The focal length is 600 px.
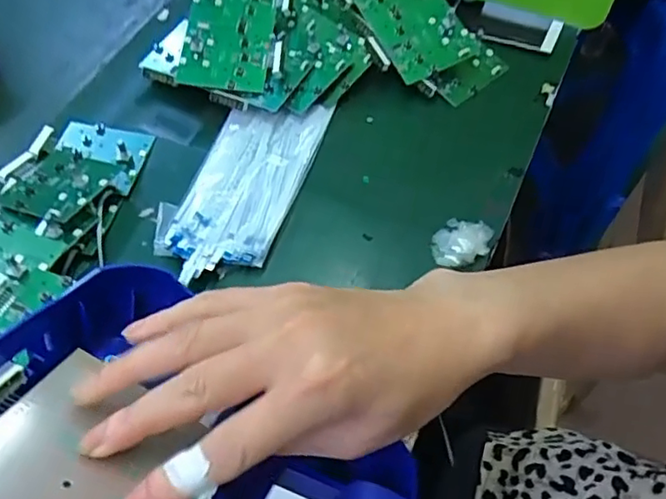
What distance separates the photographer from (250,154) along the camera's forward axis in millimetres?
545

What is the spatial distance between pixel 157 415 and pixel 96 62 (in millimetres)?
515

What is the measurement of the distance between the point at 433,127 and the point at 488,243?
0.142m

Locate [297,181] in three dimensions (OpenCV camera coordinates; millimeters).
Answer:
(-31, -56, 523)

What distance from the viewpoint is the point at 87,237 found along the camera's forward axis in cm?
48.9

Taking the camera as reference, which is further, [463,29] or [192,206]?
[463,29]

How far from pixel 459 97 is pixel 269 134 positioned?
7.34 inches

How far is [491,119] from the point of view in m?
0.574

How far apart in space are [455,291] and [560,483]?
0.790 feet

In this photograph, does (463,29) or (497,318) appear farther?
(463,29)

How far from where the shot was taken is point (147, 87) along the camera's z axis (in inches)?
23.69

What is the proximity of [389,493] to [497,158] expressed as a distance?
1.237 feet

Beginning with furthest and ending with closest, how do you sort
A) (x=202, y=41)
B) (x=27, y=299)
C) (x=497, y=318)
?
(x=202, y=41)
(x=27, y=299)
(x=497, y=318)

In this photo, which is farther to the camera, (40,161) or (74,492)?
(40,161)

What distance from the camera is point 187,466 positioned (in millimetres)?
205

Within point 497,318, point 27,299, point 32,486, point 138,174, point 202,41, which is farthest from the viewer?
point 202,41

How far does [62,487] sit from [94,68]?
0.509 metres

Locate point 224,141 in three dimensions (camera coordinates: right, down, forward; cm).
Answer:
(-9.7, -9.4, 54.9)

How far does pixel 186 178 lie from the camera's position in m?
0.531

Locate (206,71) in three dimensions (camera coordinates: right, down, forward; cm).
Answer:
(-11.8, -16.3, 58.1)

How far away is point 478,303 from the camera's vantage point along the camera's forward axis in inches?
10.29

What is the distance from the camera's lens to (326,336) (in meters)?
0.214

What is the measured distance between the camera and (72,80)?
622 millimetres
